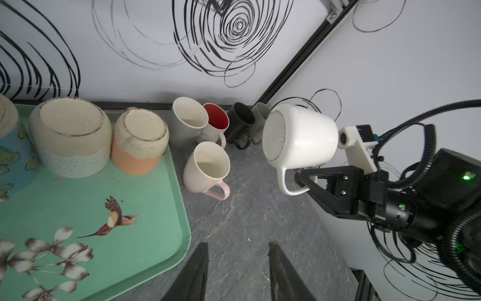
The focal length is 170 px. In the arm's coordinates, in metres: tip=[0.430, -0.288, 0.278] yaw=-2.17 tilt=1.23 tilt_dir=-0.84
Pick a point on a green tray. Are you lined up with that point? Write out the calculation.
Green tray: pixel (141, 249)
Going straight down, the gripper lands at: (148, 281)
Error right in the image ~ -0.022 m
Error up in the image ~ 0.042 m
Image right, in the arm's axes = (cos(yaw), sin(yaw)) = (cos(-2.17), sin(-2.17)) = (-0.564, -0.826)
Image up, in the arm's axes = (-sin(yaw), cos(yaw)) = (0.826, -0.564)
Move = error right * image right + error up * image up = -0.022 * (-0.564, -0.826) + 0.042 * (0.826, -0.564) = (0.047, -0.006) m
Target = tip + move = (0.430, -0.288) + (0.047, -0.006) = (0.477, -0.294) m
Distance to move = sqrt(0.047**2 + (-0.006)**2) = 0.047 m
Lined up (within 0.02 m)? 0.047 >= 0.02, so no
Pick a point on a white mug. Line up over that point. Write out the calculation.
White mug: pixel (299, 133)
Going straight down, the gripper lands at: (148, 281)
Error right in the image ~ 0.095 m
Error up in the image ~ 0.136 m
Image right, in the arm's axes = (cos(yaw), sin(yaw)) = (cos(-2.17), sin(-2.17)) = (-0.564, -0.826)
Image up, in the arm's axes = (-sin(yaw), cos(yaw)) = (0.826, -0.564)
Move = error right * image right + error up * image up = 0.095 * (-0.564, -0.826) + 0.136 * (0.826, -0.564) = (0.059, -0.155) m
Target = tip + move = (0.430, -0.288) + (0.059, -0.155) = (0.489, -0.443) m
Distance to move = sqrt(0.059**2 + (-0.155)**2) = 0.166 m
Lined up before the move (within 0.02 m)? 0.166 >= 0.02, so no
